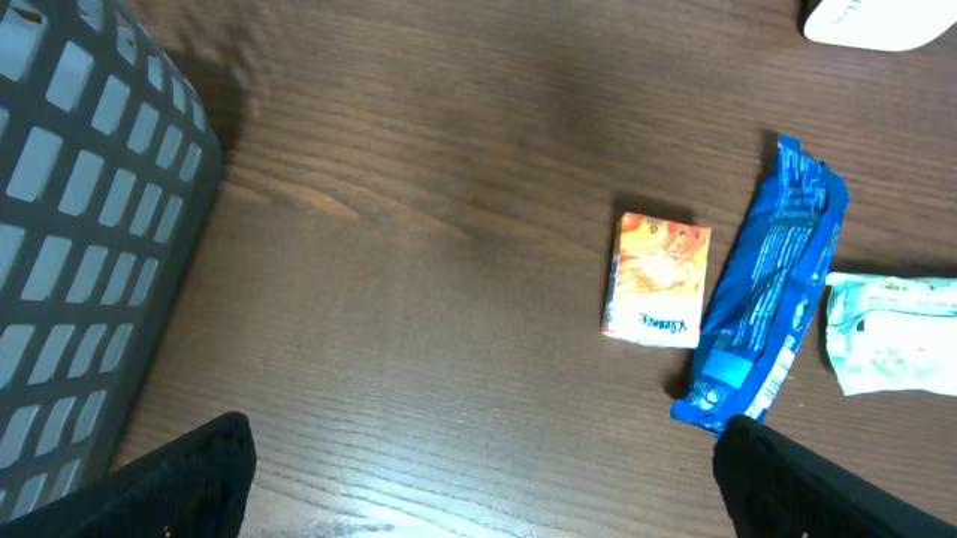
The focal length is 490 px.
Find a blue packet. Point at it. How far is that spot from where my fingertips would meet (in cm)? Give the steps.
Where the fingertips would meet: pixel (478, 442), depth: about 9.5 cm
Blue packet: pixel (769, 290), depth: about 28.6 cm
Forward = object depth - fingertip depth = 28.6 - 9.5 = 19.1 cm
Right of the fingertips: about 17.1 cm
Down from the fingertips: about -2.2 cm
Straight-line distance = sqrt(forward^2 + right^2 + down^2) = sqrt(19.1^2 + 17.1^2 + (-2.2)^2) = 25.7 cm
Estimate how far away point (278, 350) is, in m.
0.313
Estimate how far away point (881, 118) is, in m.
0.335
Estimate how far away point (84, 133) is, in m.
0.194
